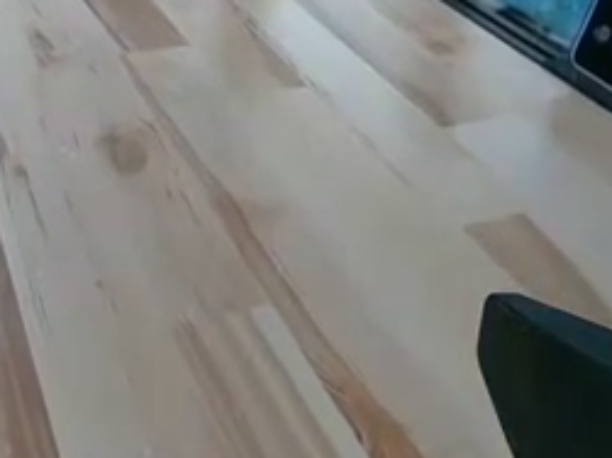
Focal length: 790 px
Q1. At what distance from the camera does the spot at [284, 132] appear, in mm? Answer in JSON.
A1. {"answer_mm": 393}

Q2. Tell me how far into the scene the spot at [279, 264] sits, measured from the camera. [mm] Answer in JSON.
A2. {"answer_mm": 314}

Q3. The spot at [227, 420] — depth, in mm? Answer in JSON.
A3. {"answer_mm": 251}

